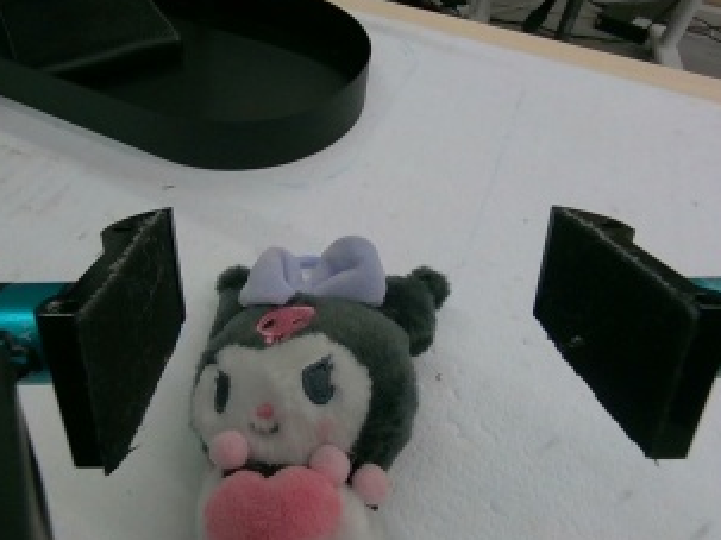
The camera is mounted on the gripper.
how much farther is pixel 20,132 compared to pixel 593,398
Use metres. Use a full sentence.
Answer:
The offset in depth of pixel 20,132 relative to pixel 593,398 is 0.069 meters.
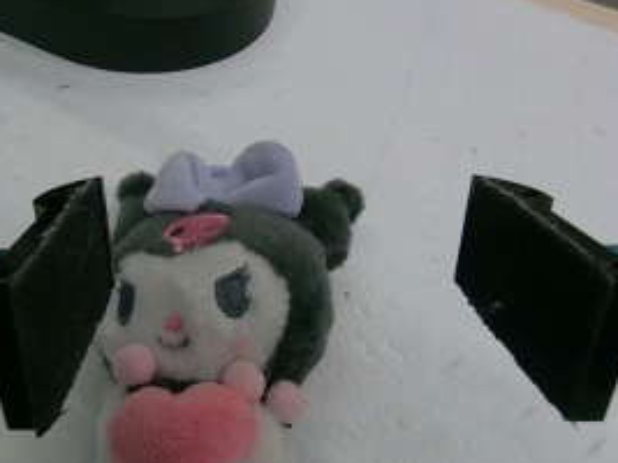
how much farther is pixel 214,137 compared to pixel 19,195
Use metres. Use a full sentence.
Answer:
The offset in depth of pixel 214,137 relative to pixel 19,195 is 0.040 meters.
